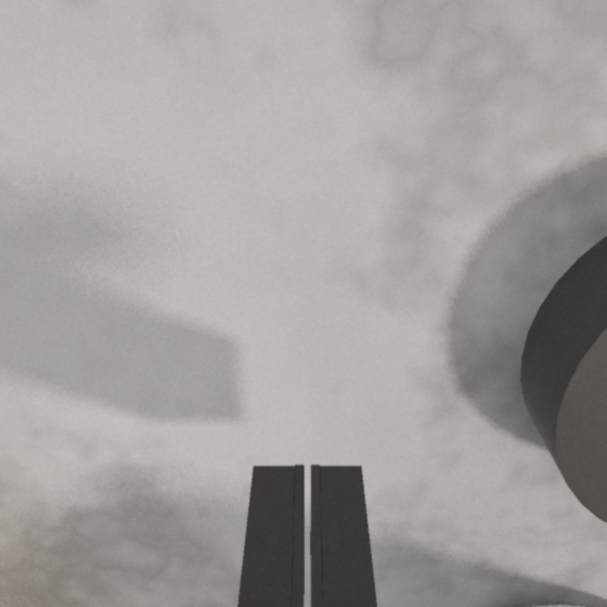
- What's the range from the camera to point 23,394?
1) 124 millimeters
2) 194 millimeters
3) 303 millimeters
- 1
- What's the range from the camera to point 134,55?
1) 49 millimeters
2) 25 millimeters
3) 94 millimeters
4) 182 millimeters
- 3
- What's the range from the camera to point 210,212?
1) 161 millimeters
2) 70 millimeters
3) 107 millimeters
4) 244 millimeters
- 3
